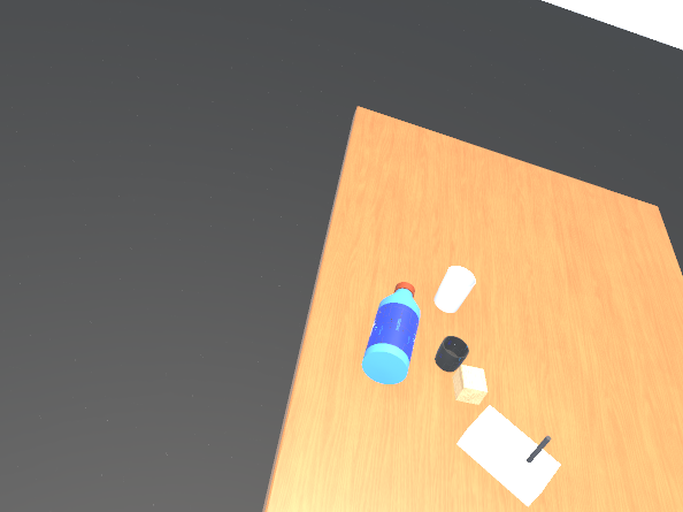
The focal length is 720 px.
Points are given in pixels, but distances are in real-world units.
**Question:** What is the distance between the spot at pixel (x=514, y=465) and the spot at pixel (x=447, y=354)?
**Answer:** 0.175 m.

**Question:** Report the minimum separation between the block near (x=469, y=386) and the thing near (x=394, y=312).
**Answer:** 0.071 m.

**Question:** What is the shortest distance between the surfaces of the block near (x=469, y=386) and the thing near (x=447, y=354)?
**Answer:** 0.007 m.

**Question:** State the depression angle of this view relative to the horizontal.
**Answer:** 40°.

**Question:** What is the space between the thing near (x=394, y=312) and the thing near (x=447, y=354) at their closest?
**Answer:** 0.039 m.

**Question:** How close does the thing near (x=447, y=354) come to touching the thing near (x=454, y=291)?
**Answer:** 0.081 m.

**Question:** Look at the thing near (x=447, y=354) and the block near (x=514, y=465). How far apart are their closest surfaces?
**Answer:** 0.077 m.

